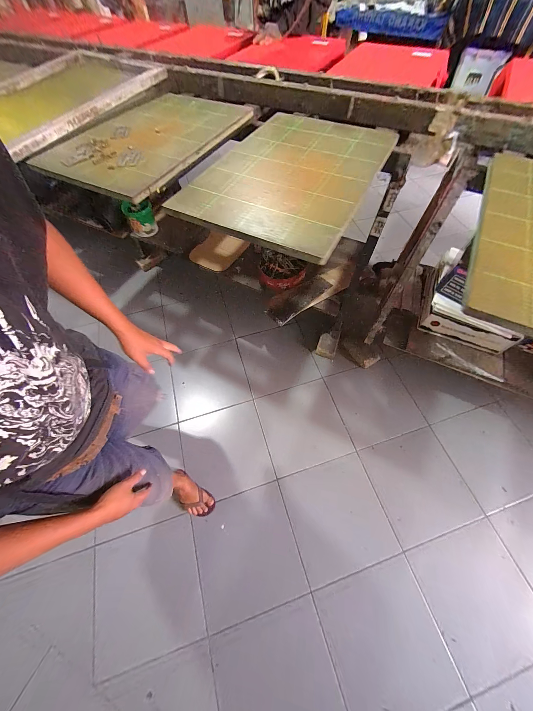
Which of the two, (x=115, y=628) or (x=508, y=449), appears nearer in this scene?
(x=115, y=628)

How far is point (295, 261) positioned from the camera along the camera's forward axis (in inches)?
50.93

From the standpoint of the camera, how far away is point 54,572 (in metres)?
0.987

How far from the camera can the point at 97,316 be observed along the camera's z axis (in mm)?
469

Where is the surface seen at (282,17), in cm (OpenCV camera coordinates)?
(8.1, -169.4, 121.2)

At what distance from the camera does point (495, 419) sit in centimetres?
118.7

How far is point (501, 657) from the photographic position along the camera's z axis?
79.9 centimetres

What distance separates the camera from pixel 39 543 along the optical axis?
379 mm

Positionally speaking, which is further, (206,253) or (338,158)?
(206,253)

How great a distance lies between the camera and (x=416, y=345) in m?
1.154

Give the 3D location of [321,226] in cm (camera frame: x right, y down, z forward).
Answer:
(11.5, -27.0, 50.8)

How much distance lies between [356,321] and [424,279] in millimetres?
384

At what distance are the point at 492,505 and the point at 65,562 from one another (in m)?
1.831

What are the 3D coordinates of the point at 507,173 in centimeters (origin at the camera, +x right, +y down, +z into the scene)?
(59.4, -44.9, 59.6)

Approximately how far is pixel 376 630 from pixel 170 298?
6.090 feet

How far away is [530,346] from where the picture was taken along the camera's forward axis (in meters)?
1.033

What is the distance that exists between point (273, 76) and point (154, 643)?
6.667ft

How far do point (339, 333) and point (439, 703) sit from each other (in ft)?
4.547

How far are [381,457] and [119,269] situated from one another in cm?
194.7

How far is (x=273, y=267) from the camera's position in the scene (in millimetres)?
1352

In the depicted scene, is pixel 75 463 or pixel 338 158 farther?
pixel 338 158

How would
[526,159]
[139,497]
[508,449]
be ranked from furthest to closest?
[508,449] > [526,159] > [139,497]

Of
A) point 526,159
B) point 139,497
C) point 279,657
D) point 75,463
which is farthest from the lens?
point 279,657
